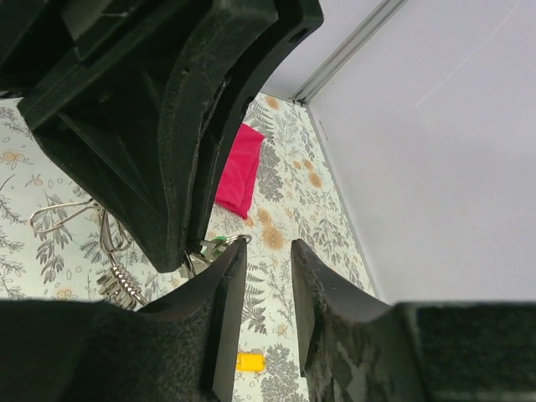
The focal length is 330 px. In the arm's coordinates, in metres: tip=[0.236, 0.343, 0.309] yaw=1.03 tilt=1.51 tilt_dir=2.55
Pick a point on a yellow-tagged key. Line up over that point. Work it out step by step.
Yellow-tagged key: pixel (248, 362)
Spot straight below the gripper: (108, 354)
Gap right in the picture: about 0.175 m
Gap up in the picture: about 0.011 m, after correcting for the viewing angle (in raw pixels, the point is below the landing spot)
Picture right, in the arm's axes = (cos(yaw), sin(yaw)) = (cos(1.03), sin(1.03)) = (0.515, 0.857)
Picture up, in the arm's axes = (-sin(yaw), cos(yaw)) = (-0.857, 0.515)
Move = gap right * picture right + gap up * picture up = 0.175 * (0.515, 0.857) + 0.011 * (-0.857, 0.515) = (0.081, 0.156) m
Target = tip + move = (0.236, 0.343) + (0.081, 0.156) = (0.317, 0.499) m
Length of the move = sqrt(0.081^2 + 0.156^2) = 0.176 m
Lined up before the move (within 0.02 m)? 0.176 >= 0.02, so no
